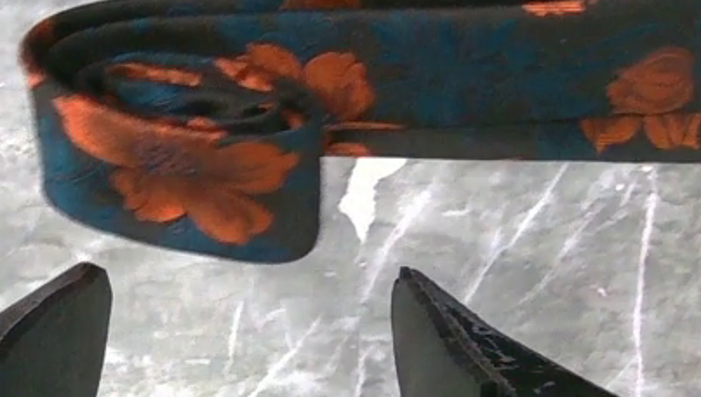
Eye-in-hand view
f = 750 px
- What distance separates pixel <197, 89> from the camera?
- 17.6 cm
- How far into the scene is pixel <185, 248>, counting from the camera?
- 17.5 cm
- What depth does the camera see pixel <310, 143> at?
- 16.2 cm
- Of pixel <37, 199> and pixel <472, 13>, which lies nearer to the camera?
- pixel <472, 13>
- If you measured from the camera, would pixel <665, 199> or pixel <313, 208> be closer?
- pixel <313, 208>
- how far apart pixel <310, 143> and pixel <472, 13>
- 5.1 cm
